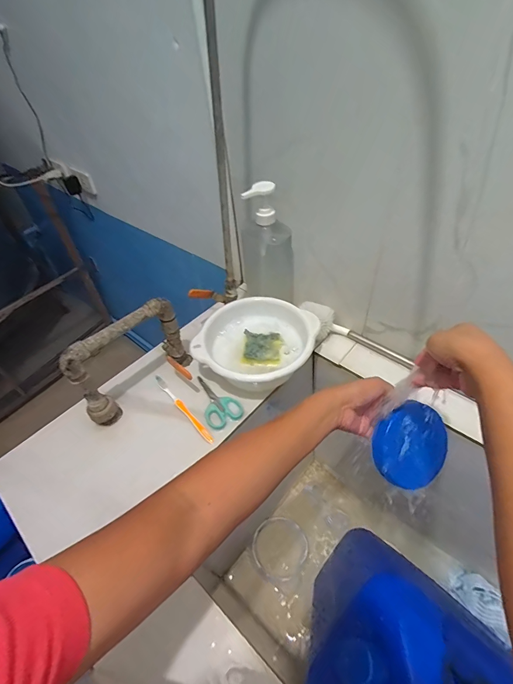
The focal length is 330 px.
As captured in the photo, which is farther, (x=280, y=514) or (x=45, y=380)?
(x=45, y=380)

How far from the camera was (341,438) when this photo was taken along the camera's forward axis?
933 mm

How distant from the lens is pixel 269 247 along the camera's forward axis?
0.61 meters

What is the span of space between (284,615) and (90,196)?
4.935ft

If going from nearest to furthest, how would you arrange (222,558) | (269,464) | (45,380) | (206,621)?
(269,464), (206,621), (222,558), (45,380)

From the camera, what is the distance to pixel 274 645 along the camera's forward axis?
675 millimetres

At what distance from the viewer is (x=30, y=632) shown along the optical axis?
0.579ft

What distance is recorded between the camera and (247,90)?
1.802 ft

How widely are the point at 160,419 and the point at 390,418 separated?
376 millimetres

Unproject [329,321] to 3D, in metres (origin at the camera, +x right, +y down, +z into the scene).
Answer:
(0.146, -0.040, 0.665)

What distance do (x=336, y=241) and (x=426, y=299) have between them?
0.17 meters

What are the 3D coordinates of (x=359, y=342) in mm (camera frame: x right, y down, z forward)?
(208, 2, 673)

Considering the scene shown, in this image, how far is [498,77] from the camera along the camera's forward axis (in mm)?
344

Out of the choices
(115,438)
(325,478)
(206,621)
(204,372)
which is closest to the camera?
(206,621)

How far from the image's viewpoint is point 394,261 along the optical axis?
0.54 metres

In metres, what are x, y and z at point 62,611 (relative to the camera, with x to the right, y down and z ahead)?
(-0.112, 0.155, 0.193)

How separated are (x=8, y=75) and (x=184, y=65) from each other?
2.546ft

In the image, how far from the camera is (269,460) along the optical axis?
348 millimetres

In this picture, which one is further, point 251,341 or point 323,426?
point 251,341

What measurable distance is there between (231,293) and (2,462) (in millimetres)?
486

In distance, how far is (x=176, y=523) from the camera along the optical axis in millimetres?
274

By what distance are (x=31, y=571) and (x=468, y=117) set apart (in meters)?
0.57

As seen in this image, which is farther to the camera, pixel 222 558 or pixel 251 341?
pixel 222 558
